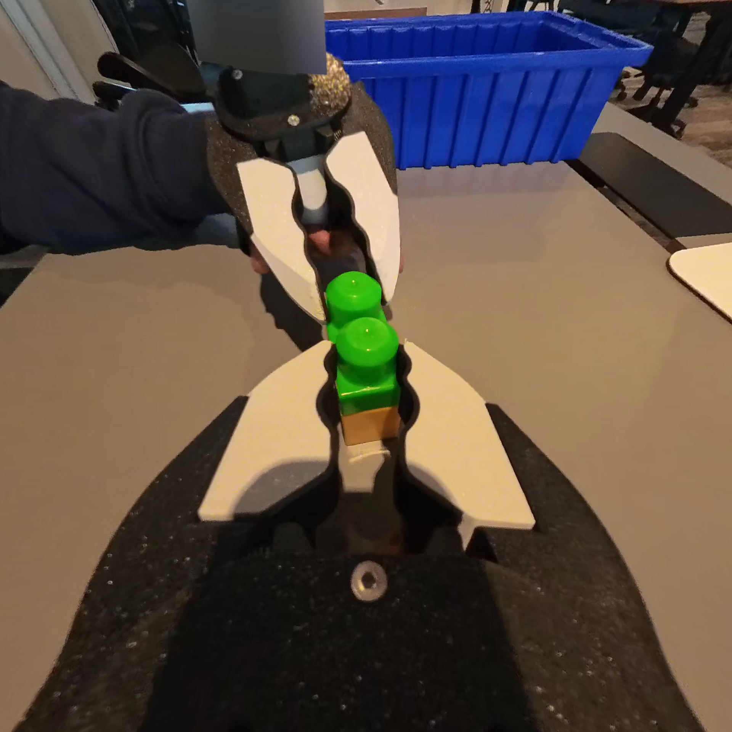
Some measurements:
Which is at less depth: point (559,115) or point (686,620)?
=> point (686,620)
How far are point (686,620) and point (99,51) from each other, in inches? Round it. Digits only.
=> 173
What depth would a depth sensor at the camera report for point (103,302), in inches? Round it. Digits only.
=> 10
